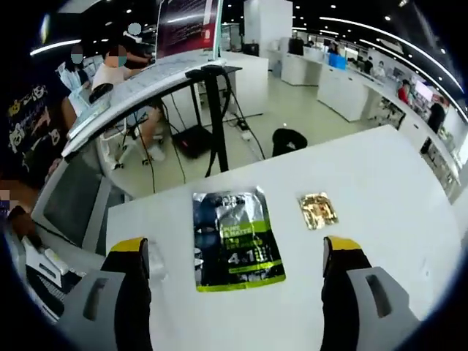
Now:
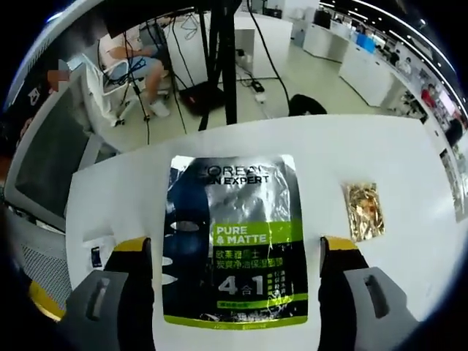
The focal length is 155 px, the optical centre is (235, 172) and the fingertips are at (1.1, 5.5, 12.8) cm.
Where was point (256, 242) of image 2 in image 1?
[245, 233]
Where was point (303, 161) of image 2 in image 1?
[271, 188]
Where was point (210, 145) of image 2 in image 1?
[214, 185]
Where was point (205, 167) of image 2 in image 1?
[213, 198]
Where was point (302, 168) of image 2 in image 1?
[269, 192]
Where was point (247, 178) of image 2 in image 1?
[237, 201]
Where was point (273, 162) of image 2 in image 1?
[251, 191]
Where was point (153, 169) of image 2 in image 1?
[179, 201]
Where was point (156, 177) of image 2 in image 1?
[184, 206]
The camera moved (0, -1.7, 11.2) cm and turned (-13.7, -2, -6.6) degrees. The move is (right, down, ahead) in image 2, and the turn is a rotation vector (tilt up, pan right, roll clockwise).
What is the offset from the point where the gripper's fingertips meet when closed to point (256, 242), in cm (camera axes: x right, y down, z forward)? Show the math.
In image 1: (245, 233)
Lens distortion: small
Corrected for the turn = (245, 233) rotated by (13.7, 2, 6.6) degrees = (245, 194)
Shift in y = 194 - 242 = -48 px
Pixels from centre = 194 - 172 = 22 px
Depth = (focal length * move down - pixels from centre * move ahead) / shift = (155 * (-1.7) - 22 * 11.2) / (-48) = (-263.5 - 246.4) / (-48) = -509.9 / (-48) = 10.6 cm
Right of the camera ≈ 1.5 cm
Down from the camera ≈ 5.2 cm
Offset = (right, down, depth) - fingertips = (1.5, 5.2, 10.6) - (1.1, 5.5, 12.8) = (0.4, -0.3, -2.2) cm
Would the fingertips close on that exact spot? yes
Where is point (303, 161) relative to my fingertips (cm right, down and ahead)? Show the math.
In image 1: (271, 188)
Lens distortion: too large to triangulate
Depth by eye ≈ 14.4 cm
Right of the camera ≈ 6.7 cm
Down from the camera ≈ -1.1 cm
Offset = (right, down, depth) - fingertips = (6.7, -1.1, 14.4) - (1.1, 5.5, 12.8) = (5.6, -6.6, 1.6) cm
Would the fingertips close on that exact spot? no
